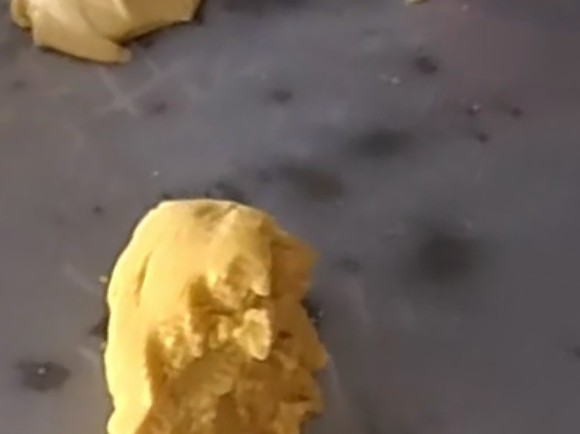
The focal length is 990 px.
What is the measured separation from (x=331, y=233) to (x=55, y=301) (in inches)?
6.73

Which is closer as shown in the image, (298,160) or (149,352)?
(149,352)

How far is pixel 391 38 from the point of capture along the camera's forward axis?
70.1 cm

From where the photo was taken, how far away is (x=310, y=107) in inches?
26.20

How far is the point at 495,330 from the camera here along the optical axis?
0.586 meters

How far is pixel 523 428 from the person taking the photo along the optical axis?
0.552 m

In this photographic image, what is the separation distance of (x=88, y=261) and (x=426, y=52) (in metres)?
0.280

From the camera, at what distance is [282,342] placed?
0.538 m

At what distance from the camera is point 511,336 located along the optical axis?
1.916 feet

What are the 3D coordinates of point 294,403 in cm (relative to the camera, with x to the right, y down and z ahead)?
(0.1, 9.7, 53.1)

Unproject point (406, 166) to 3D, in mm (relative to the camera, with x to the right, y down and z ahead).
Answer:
(74, -33, 645)

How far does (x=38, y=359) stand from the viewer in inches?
21.80

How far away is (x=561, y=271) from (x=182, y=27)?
0.304 meters

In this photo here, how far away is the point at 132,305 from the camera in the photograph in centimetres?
49.5

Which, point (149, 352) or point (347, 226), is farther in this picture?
point (347, 226)

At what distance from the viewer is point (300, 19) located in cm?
71.0

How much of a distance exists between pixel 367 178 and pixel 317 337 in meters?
0.128

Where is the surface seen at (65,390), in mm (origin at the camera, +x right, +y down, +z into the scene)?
(-124, 95, 545)

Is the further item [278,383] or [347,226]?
[347,226]

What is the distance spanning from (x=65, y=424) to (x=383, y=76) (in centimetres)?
31.4

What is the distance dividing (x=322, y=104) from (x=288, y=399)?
220 mm
